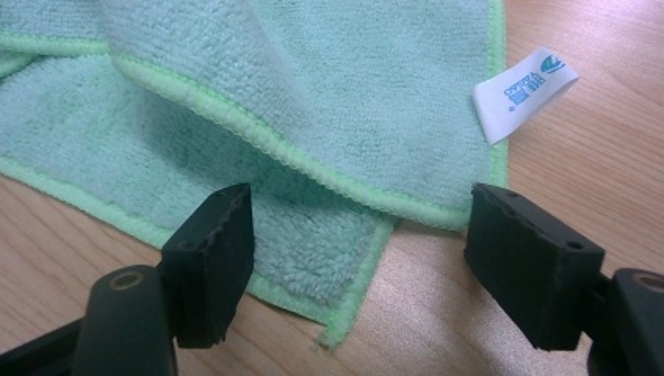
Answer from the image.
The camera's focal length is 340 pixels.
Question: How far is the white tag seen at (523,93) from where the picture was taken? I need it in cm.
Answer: About 10.2cm

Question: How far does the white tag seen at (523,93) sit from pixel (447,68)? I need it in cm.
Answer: About 3.1cm

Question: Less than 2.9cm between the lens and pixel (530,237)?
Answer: No

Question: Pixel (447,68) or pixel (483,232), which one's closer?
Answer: Pixel (483,232)

